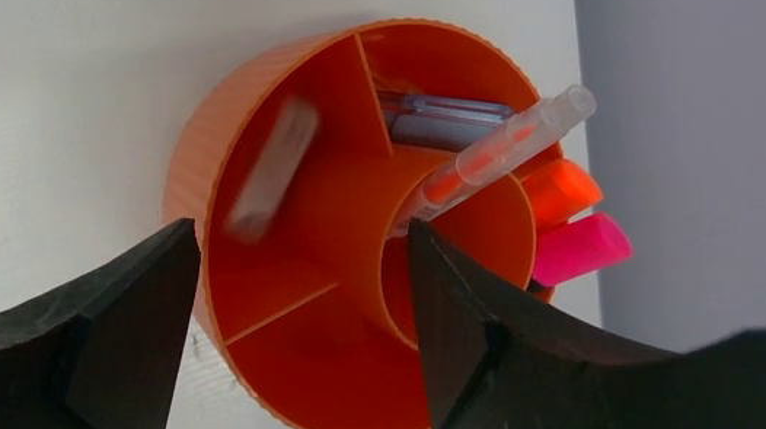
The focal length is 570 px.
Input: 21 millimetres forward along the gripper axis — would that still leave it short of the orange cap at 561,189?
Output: Yes
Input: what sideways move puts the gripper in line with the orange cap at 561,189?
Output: Right 9.4 centimetres
